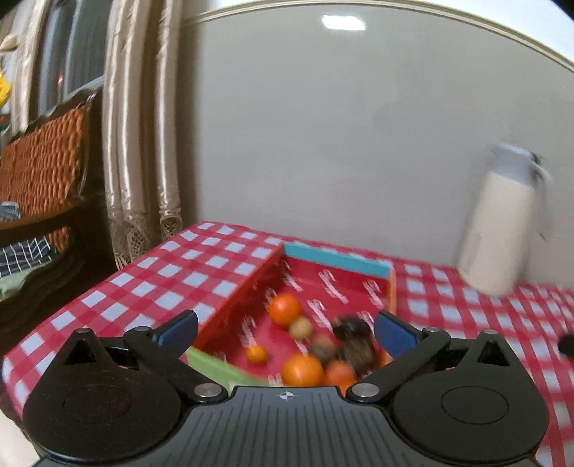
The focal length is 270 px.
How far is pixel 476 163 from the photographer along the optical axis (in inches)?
16.84

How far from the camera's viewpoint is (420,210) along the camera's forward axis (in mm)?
509

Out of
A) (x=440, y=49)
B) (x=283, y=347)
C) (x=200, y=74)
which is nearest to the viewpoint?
(x=283, y=347)

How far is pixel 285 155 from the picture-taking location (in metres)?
0.566

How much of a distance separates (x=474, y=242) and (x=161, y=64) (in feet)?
2.481

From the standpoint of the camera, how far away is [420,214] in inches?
20.14

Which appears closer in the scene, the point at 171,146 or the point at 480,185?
the point at 480,185

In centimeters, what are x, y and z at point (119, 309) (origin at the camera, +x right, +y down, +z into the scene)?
(-23.2, 8.5, 31.3)

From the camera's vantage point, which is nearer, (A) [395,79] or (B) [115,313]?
(B) [115,313]

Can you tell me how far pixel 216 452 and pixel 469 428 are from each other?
0.178ft

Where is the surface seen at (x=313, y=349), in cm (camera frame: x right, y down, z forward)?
(2.7, 10.2, 25.6)

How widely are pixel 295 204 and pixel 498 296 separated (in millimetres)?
472

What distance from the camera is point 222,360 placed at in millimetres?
261

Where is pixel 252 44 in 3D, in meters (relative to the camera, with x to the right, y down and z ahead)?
(-0.078, -0.462, 0.481)

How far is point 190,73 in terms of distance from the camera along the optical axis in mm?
552

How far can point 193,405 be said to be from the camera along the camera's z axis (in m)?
0.054

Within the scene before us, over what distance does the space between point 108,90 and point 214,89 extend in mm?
277

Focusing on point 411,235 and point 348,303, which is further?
point 411,235

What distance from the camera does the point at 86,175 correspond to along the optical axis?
0.593 m

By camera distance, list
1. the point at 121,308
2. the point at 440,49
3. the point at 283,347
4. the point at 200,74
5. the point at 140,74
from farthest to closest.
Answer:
the point at 200,74 → the point at 140,74 → the point at 440,49 → the point at 121,308 → the point at 283,347

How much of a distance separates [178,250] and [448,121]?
587mm

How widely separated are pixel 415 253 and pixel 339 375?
414 millimetres

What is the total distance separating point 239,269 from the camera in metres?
0.438
